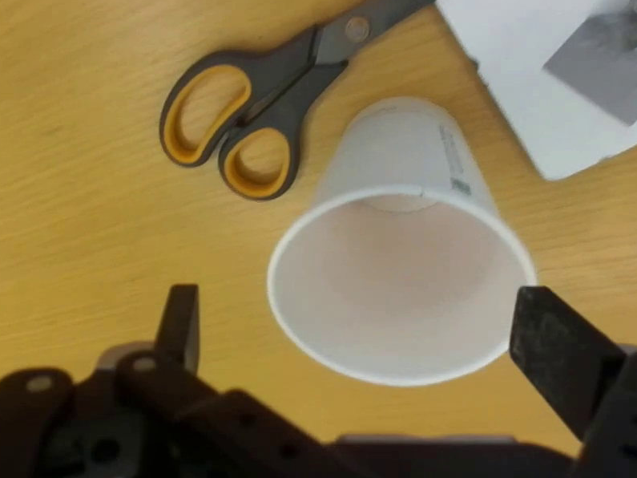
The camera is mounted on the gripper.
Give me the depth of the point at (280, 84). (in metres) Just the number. 0.276
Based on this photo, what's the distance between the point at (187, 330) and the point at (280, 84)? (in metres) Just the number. 0.175
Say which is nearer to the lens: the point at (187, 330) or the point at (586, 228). point at (187, 330)
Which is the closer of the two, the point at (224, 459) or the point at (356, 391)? point at (224, 459)
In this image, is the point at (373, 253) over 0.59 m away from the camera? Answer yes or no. no
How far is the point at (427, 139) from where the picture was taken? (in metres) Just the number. 0.224
